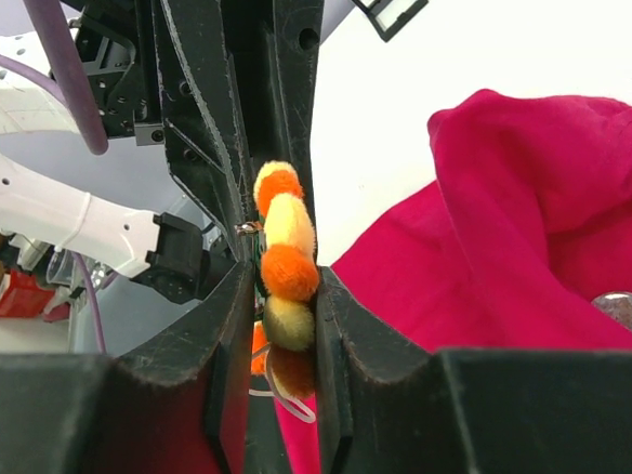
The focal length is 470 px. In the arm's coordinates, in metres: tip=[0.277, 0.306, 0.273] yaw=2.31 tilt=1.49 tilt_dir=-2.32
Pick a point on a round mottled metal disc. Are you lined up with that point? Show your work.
Round mottled metal disc: at (628, 307)
Where the gripper would land if lowered straight down: (573, 399)
Offset right in the picture ≈ 0.050 m
Offset up in the picture ≈ 0.047 m
Picture right, in the arm's axes = (cos(yaw), sin(yaw)) = (cos(2.31), sin(2.31)) = (-0.674, 0.739)
Picture up, in the arm's axes = (-sin(yaw), cos(yaw)) = (-0.739, -0.674)
Move = offset right * picture right + offset up * picture up = 0.050 * (-0.674, 0.739) + 0.047 * (-0.739, -0.674) = (-0.068, 0.005) m
Goal = tip + move = (0.277, 0.306) + (-0.068, 0.005) = (0.209, 0.311) m
Length of the move = sqrt((-0.068)^2 + 0.005^2) = 0.068 m
Lined up (within 0.02 m)? 0.068 >= 0.02, so no
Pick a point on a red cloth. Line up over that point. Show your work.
Red cloth: at (580, 206)
Where the gripper would land if lowered straight down: (573, 399)
Offset right in the picture ≈ 0.052 m
Offset up in the picture ≈ 0.105 m
Picture right, in the arm's axes = (cos(yaw), sin(yaw)) = (cos(2.31), sin(2.31)) = (-0.674, 0.739)
Picture up, in the arm's axes = (-sin(yaw), cos(yaw)) = (-0.739, -0.674)
Move = offset right * picture right + offset up * picture up = 0.052 * (-0.674, 0.739) + 0.105 * (-0.739, -0.674) = (-0.113, -0.032) m
Goal = tip + move = (0.277, 0.306) + (-0.113, -0.032) = (0.164, 0.274) m
Length of the move = sqrt((-0.113)^2 + (-0.032)^2) = 0.117 m
Lined up to begin with (within 0.02 m)? 0.117 >= 0.02, so no
